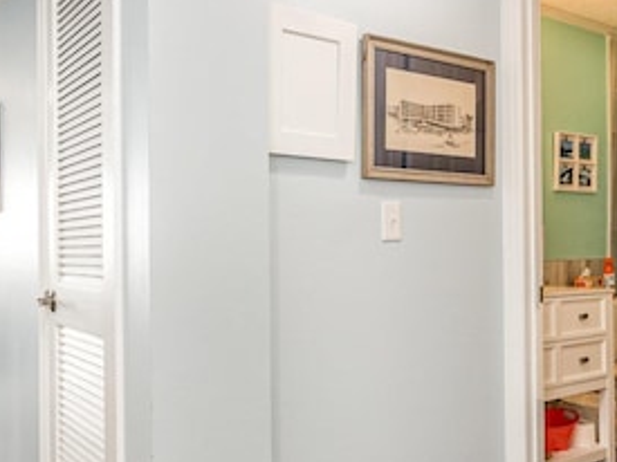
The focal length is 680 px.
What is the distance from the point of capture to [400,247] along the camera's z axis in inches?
85.4

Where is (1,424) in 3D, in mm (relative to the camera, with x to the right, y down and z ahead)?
(-1354, 855, 2919)

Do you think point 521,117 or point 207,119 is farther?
point 521,117

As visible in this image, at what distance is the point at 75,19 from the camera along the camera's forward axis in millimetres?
2106

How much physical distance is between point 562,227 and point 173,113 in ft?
8.61

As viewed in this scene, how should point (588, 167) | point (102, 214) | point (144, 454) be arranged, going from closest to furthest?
point (144, 454)
point (102, 214)
point (588, 167)

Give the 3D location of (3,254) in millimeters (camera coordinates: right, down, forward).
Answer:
(-1312, 104, 2877)

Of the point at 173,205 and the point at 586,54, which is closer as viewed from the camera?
the point at 173,205

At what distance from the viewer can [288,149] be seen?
1887 millimetres

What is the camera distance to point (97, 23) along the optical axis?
1929mm

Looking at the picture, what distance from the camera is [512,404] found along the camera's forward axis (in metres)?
2.45

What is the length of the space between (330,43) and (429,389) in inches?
44.7

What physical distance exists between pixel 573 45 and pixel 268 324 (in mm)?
2775

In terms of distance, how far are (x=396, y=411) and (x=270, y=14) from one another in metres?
1.24

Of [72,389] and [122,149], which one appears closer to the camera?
[122,149]

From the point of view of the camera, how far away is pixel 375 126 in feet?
6.87

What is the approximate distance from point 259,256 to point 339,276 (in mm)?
355

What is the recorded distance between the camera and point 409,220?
2.20 metres

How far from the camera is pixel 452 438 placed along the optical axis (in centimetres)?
230

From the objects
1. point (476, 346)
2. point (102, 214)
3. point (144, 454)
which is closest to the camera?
point (144, 454)

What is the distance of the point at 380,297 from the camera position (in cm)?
211

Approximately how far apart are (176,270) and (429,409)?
1.07 metres

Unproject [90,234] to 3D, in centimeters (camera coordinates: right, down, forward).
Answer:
(-64, 1, 198)
